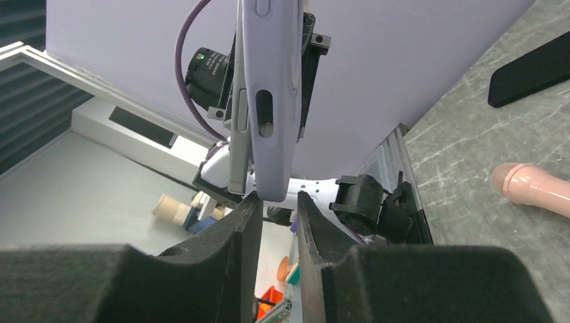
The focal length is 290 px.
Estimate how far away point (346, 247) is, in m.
0.076
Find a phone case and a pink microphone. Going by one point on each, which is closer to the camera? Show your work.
Phone case: pixel (269, 101), depth ~ 9.8 cm
Pink microphone: pixel (531, 188), depth ~ 31.6 cm
Comparison: 9.8 < 31.6
Answer: phone case
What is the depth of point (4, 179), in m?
2.627
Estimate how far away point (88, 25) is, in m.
0.676
